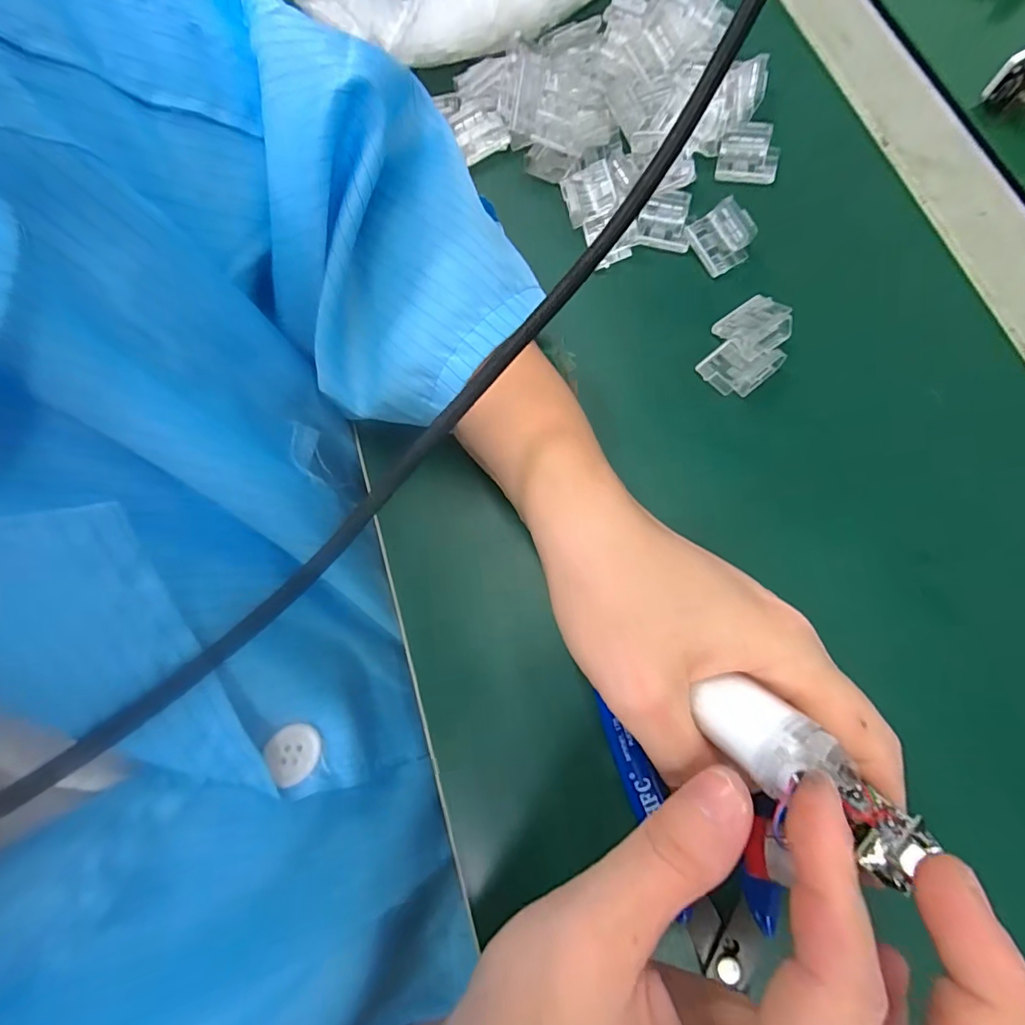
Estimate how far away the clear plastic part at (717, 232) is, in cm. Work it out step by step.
Edge pixels: (696, 255), (751, 218)
Real span ≈ 3.3 cm
Span in pixels = √((751 - 696)² + (255 - 218)²) = 66 px
Focal length ≈ 490 px
Distance = focal length × real span / span in pixels = 490 × 3.3 / 66 = 24.5 cm
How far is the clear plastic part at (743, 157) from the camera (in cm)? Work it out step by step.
Edge pixels: (717, 153), (780, 153)
Real span ≈ 3.2 cm
Span in pixels = 780 - 717 = 63 px
Distance = focal length × real span / span in pixels = 490 × 3.2 / 63 = 24.9 cm
